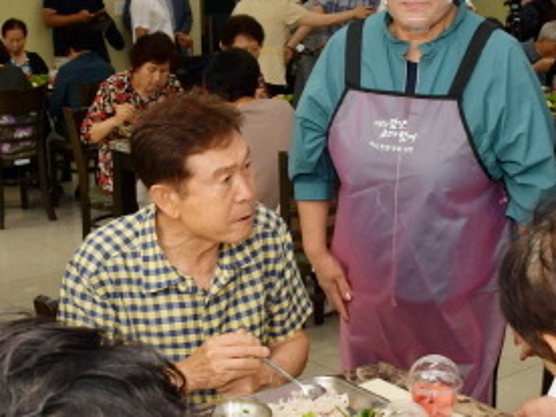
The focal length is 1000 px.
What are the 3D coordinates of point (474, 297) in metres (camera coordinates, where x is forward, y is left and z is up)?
(2.52, -0.50, -0.22)

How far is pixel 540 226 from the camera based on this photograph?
1.19 metres

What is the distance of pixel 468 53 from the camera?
2.38m

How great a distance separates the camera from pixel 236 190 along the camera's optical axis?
85.4 inches

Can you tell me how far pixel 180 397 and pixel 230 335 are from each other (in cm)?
111

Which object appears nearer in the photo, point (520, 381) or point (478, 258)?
point (478, 258)

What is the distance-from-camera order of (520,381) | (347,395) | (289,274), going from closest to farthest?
1. (347,395)
2. (289,274)
3. (520,381)

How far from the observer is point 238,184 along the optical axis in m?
2.17

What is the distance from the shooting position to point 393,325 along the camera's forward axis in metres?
2.56

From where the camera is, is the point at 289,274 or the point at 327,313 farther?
the point at 327,313

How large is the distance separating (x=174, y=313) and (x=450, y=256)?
70 cm

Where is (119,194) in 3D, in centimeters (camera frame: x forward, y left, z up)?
(564, 87, 8)

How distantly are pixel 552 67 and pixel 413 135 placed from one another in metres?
5.34

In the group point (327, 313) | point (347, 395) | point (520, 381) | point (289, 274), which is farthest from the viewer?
point (327, 313)

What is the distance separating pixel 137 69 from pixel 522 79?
11.8ft

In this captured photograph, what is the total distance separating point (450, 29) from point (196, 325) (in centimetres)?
93

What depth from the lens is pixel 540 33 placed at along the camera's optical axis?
7486 mm

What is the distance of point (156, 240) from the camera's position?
2.23 metres

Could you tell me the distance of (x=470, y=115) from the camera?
2.36 metres

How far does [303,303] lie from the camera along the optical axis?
7.92 ft

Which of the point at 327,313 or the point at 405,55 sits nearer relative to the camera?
the point at 405,55

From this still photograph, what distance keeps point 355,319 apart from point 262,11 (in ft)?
16.0

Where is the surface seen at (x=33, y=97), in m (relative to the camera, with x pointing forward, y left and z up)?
(6.47, 1.54, 0.70)
